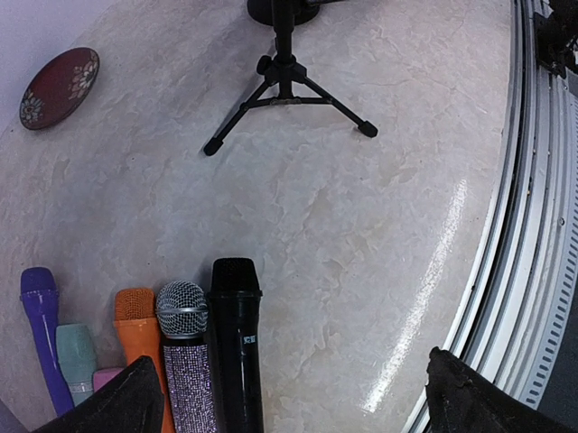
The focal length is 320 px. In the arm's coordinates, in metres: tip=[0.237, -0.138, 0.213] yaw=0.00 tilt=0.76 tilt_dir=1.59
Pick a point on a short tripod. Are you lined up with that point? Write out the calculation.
Short tripod: pixel (282, 71)
Spot straight below the gripper: (297, 335)
Gap right in the picture ≈ -0.009 m
Gap up in the picture ≈ 0.256 m
Picture right, in the arm's axes = (cos(yaw), sin(yaw)) = (cos(0.00), sin(0.00)) = (1.000, 0.000)
Picture up, in the arm's axes = (-sin(yaw), cos(yaw)) = (0.000, 1.000)
Move = gap right · picture right + gap up · picture up = -0.009 · (1.000, 0.000) + 0.256 · (0.000, 1.000) = (-0.009, 0.256) m
Goal = tip + move = (0.237, -0.138) + (-0.009, 0.256) = (0.228, 0.118) m
Length of the move = √((-0.009)² + 0.256²) = 0.256 m
Lined up (within 0.02 m)? 0.256 ≥ 0.02, so no
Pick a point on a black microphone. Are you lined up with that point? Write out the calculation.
Black microphone: pixel (236, 295)
Spot straight below the gripper: (297, 335)
Gap right in the picture ≈ -0.050 m
Gap up in the picture ≈ 0.036 m
Picture right, in the arm's axes = (cos(yaw), sin(yaw)) = (cos(0.00), sin(0.00)) = (1.000, 0.000)
Picture up, in the arm's axes = (-sin(yaw), cos(yaw)) = (0.000, 1.000)
Move = gap right · picture right + gap up · picture up = -0.050 · (1.000, 0.000) + 0.036 · (0.000, 1.000) = (-0.050, 0.036) m
Goal = tip + move = (0.237, -0.138) + (-0.050, 0.036) = (0.187, -0.102) m
Length of the move = √((-0.050)² + 0.036²) = 0.062 m
Lined up (within 0.02 m)? 0.062 ≥ 0.02, so no
